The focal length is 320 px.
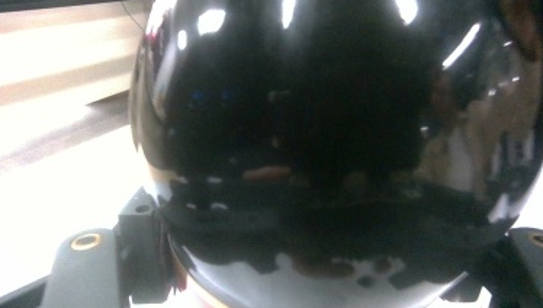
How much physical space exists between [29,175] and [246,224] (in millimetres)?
344

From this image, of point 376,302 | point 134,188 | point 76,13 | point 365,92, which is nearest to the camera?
point 365,92

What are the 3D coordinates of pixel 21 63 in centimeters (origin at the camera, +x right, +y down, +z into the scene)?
(-92.3, -33.5, 112.9)

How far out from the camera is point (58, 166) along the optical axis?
32.4 centimetres

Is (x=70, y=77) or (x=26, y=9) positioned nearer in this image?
(x=26, y=9)

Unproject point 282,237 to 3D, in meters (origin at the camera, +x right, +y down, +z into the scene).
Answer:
(0.002, 0.016, 0.061)

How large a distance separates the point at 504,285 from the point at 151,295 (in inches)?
3.30

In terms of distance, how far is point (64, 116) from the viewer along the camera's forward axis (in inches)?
53.25

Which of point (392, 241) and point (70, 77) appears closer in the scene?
point (392, 241)

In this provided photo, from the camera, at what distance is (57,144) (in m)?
1.461

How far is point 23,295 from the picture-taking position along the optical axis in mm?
63

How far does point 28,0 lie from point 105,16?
0.539m

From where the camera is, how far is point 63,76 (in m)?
1.274

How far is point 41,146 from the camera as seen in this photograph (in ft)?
4.737

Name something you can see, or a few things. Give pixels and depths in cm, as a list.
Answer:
- bottle [331,128]: 5.1 cm

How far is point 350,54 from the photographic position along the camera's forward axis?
4.8 centimetres

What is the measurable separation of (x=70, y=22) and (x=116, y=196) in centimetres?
129.0

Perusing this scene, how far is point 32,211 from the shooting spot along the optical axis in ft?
0.794
